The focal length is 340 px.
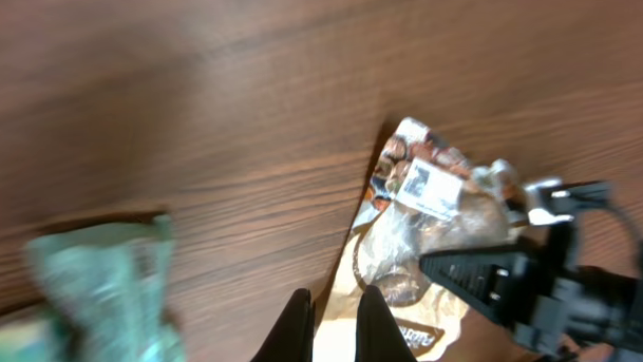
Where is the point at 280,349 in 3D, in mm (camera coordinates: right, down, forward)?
(-7, 31, 61)

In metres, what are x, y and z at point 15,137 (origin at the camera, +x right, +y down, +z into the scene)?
(-0.182, -0.026, 0.199)

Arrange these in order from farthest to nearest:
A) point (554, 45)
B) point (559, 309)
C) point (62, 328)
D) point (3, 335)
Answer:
1. point (554, 45)
2. point (559, 309)
3. point (62, 328)
4. point (3, 335)

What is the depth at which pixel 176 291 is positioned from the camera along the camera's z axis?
262mm

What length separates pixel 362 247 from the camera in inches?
11.93

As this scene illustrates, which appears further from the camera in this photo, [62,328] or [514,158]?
[514,158]

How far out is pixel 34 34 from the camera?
189 millimetres

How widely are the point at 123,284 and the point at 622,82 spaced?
517 mm

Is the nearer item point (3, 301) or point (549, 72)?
point (3, 301)

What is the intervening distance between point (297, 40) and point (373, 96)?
0.244ft

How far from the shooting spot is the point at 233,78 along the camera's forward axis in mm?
234

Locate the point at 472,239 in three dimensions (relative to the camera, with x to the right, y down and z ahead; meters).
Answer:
(0.133, 0.051, 0.302)

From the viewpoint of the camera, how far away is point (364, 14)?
10.00 inches

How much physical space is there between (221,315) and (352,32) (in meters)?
0.25

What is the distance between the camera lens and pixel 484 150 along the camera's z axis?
0.34 m

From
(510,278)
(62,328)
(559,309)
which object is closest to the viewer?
(62,328)

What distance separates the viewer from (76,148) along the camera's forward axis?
21.2cm

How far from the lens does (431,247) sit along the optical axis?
0.30m

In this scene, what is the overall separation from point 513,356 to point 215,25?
20.65 inches

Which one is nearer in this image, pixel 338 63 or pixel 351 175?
pixel 338 63

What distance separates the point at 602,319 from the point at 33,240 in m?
0.41

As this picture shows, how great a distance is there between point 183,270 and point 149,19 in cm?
17.5

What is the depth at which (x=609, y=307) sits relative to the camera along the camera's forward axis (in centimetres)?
25.8
